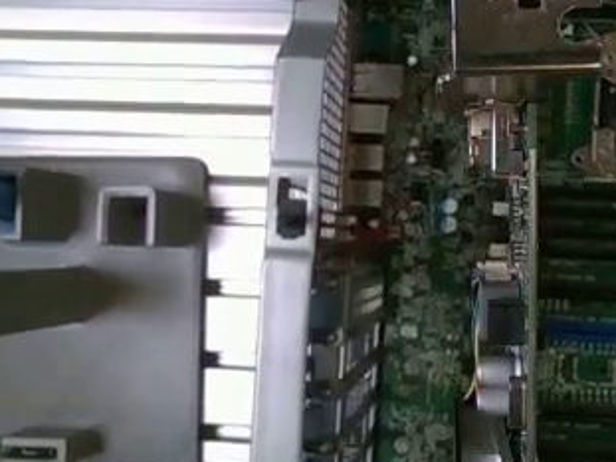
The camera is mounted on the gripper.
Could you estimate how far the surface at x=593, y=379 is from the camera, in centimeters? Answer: Roughly 37.5 cm from the viewpoint.
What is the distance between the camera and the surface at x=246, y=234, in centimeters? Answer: It's about 43.3 cm away.
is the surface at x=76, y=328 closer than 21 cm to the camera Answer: no
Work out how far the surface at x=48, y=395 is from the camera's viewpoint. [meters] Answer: The depth is 0.448 m.
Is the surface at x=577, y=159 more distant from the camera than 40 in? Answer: no
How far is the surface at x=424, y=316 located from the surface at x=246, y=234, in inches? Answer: They're about 4.2 in apart.
